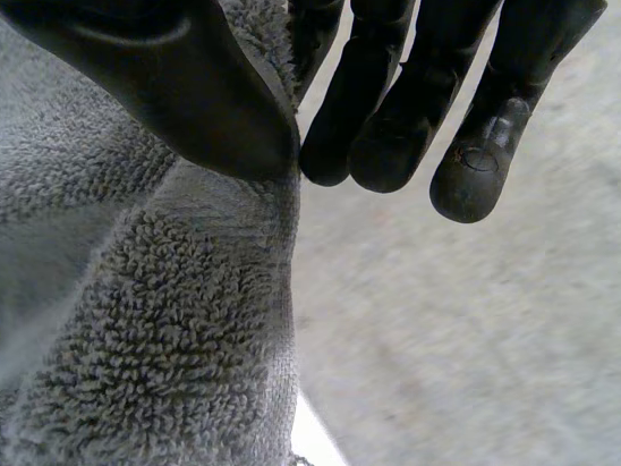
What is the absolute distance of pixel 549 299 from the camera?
61.3cm

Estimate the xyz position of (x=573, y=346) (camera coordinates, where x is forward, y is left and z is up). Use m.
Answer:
(0.602, -0.362, -0.156)

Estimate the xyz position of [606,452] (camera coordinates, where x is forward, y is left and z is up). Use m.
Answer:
(0.589, -0.397, -0.295)

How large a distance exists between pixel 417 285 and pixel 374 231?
105 millimetres

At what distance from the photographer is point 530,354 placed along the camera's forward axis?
2.039 ft

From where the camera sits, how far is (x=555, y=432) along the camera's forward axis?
2.004 feet

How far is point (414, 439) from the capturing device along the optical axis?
0.682m

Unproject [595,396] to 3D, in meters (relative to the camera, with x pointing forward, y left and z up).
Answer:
(0.592, -0.385, -0.221)

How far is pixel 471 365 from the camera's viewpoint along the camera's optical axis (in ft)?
2.135

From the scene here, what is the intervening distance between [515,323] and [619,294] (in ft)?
0.454

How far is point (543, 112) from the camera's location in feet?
2.020

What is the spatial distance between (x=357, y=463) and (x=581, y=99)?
25.15 inches

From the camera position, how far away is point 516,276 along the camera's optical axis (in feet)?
2.061

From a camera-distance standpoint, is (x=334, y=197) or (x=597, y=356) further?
(x=334, y=197)

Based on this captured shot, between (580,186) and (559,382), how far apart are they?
0.894ft

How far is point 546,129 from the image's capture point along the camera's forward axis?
24.13 inches

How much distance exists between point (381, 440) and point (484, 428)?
0.158 metres

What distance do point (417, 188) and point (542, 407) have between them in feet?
1.168

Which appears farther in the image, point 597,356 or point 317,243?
point 317,243

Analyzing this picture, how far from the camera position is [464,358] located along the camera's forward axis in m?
0.655
